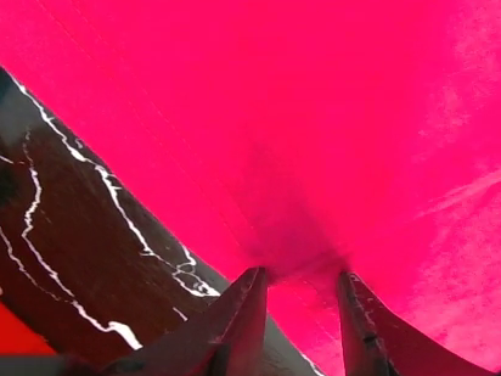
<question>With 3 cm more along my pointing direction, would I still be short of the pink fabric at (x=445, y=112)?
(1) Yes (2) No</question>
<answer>(2)</answer>
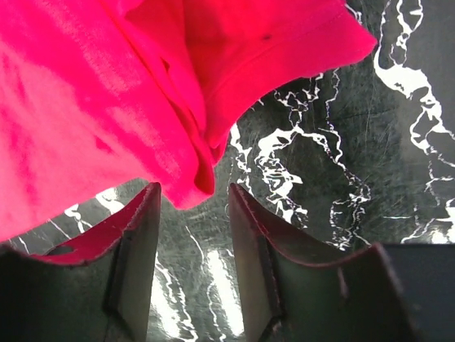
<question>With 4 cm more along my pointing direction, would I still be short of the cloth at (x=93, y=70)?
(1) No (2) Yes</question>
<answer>(2)</answer>
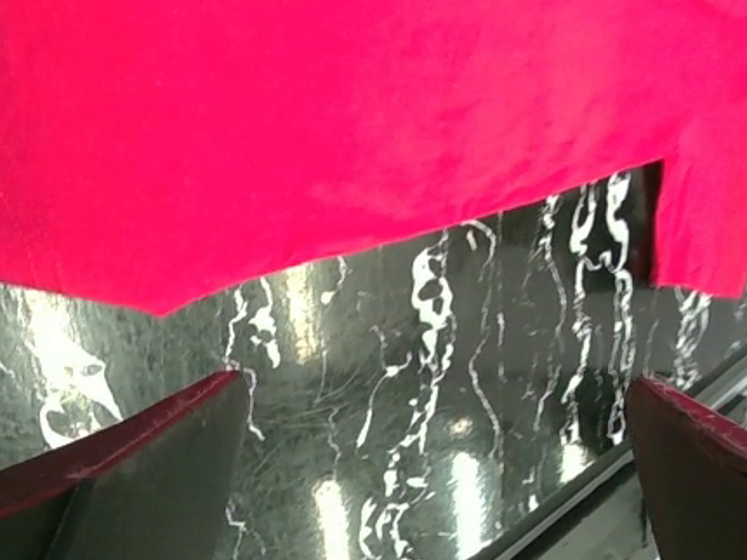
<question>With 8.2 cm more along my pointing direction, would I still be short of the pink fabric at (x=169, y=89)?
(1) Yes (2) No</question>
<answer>(1)</answer>
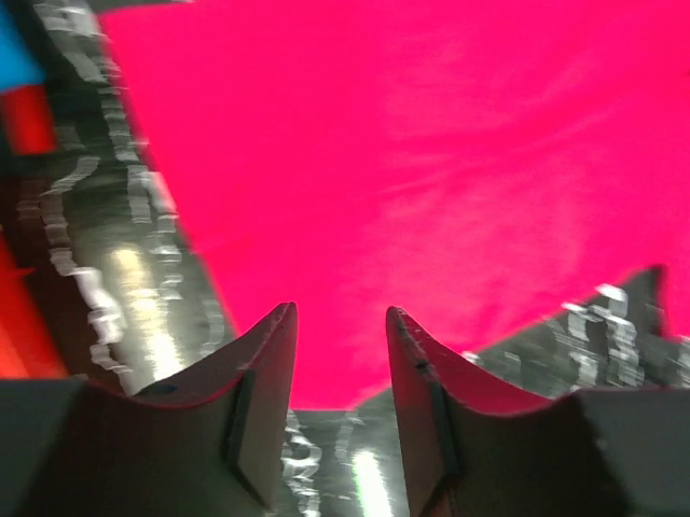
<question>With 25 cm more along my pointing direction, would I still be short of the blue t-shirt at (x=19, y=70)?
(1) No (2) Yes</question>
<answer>(1)</answer>
